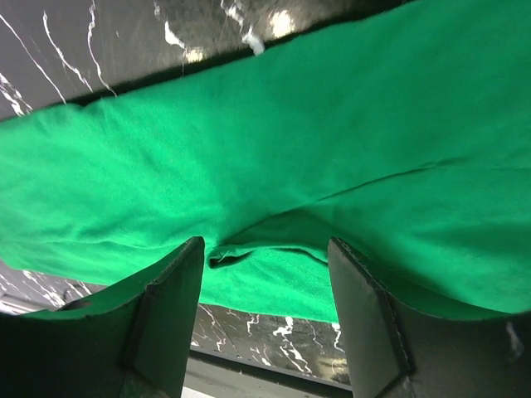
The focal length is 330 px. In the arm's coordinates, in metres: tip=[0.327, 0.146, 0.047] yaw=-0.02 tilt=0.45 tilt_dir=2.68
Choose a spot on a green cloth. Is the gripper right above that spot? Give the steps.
Green cloth: at (377, 133)
Where the gripper would land: (284, 211)
Error right in the image ≈ 0.036 m
Error up in the image ≈ 0.052 m
Image right, in the arm's axes = (cos(yaw), sin(yaw)) = (cos(-0.02), sin(-0.02)) = (1.000, -0.020)
Image up, in the arm's axes = (-sin(yaw), cos(yaw)) = (0.020, 1.000)
Move = error right × image right + error up × image up = 0.036 × (1.000, -0.020) + 0.052 × (0.020, 1.000) = (0.037, 0.051) m
Target = tip + move = (0.327, 0.146) + (0.037, 0.051) = (0.364, 0.197) m
Distance to move = √(0.037² + 0.051²) = 0.063 m
Lined up (within 0.02 m)? 0.063 ≥ 0.02, so no
